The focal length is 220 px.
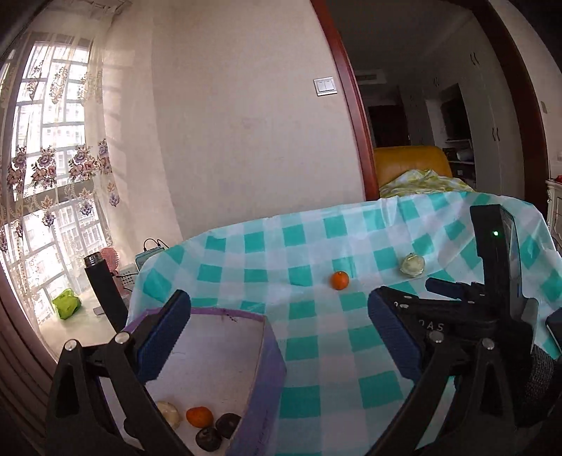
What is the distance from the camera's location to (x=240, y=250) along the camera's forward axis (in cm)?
59.8

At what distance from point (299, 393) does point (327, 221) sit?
16.82 inches

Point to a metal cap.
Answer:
(93, 259)

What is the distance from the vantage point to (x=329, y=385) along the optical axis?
25.2 centimetres

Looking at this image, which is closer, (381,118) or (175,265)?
(175,265)

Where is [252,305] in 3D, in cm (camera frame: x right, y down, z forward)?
(-6.4, 16.9, 46.8)

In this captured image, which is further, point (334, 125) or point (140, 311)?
point (334, 125)

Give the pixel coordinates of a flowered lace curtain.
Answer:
(53, 175)

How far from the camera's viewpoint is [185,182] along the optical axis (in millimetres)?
930

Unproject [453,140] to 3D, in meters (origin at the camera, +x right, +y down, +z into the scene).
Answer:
(2.514, -1.321, 2.184)

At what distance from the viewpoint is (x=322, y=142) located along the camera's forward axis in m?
0.87

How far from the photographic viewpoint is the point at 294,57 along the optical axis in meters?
0.76

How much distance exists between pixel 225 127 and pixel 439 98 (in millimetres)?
3121

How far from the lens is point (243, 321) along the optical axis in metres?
0.30

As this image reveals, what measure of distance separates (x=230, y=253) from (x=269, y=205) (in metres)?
0.46

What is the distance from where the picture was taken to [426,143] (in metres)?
2.74

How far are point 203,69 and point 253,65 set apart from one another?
27.9 cm

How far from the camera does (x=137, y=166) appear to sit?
2.664 feet

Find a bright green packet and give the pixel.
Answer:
(66,303)
